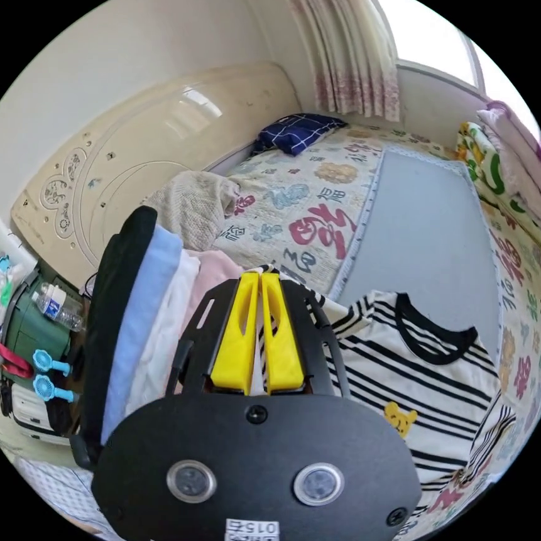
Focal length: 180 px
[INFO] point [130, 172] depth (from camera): 71.6 centimetres
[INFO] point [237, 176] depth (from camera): 92.4 centimetres
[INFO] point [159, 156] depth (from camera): 81.0 centimetres
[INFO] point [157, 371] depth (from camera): 26.4 centimetres
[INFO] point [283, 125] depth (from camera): 114.5 centimetres
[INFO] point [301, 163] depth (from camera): 90.6 centimetres
